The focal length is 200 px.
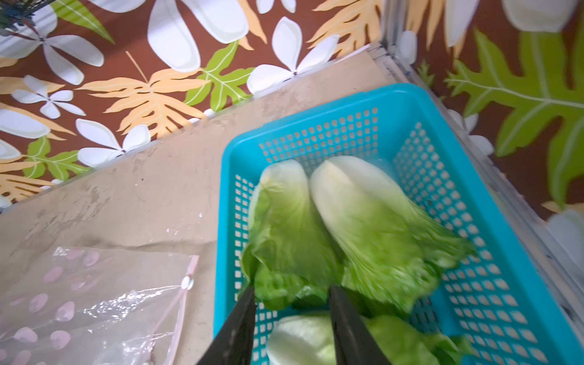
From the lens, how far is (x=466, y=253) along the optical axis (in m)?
0.177

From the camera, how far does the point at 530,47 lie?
0.736 ft

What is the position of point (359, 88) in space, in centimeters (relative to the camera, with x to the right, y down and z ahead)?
(13.5, -17.0, 40.1)

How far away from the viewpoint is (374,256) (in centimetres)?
19.2

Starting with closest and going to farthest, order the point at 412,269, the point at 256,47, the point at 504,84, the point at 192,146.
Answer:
the point at 412,269 < the point at 504,84 < the point at 256,47 < the point at 192,146

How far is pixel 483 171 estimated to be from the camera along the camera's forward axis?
0.331 m

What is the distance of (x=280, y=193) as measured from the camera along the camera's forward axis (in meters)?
0.235

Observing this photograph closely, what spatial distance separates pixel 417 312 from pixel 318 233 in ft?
0.493

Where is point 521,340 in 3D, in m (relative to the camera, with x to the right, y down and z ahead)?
(0.173, 0.111, 0.154)

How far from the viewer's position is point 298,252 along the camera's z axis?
0.189 meters

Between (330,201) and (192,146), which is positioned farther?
(192,146)

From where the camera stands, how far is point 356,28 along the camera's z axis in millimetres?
441

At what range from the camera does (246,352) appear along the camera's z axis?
80 mm

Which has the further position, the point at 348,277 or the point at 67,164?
the point at 67,164

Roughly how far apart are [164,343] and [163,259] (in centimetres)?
11.4

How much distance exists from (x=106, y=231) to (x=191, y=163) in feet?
0.738

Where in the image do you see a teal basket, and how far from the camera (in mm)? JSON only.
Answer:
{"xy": [316, 126], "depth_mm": 278}

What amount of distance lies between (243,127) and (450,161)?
0.371 metres
